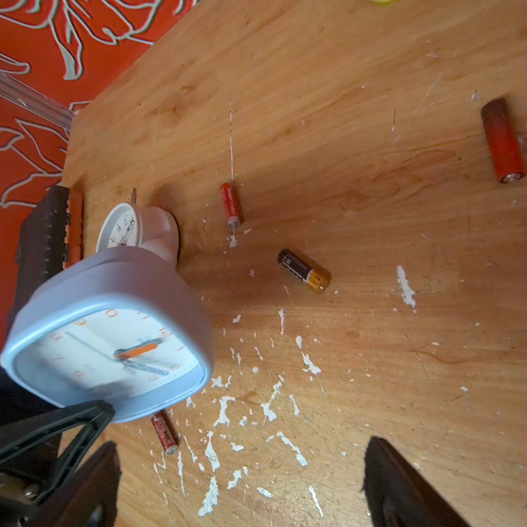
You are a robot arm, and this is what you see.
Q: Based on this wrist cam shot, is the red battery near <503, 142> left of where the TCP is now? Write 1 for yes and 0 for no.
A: 0
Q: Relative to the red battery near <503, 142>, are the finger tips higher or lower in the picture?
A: lower
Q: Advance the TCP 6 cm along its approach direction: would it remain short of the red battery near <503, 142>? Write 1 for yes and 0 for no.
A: 1
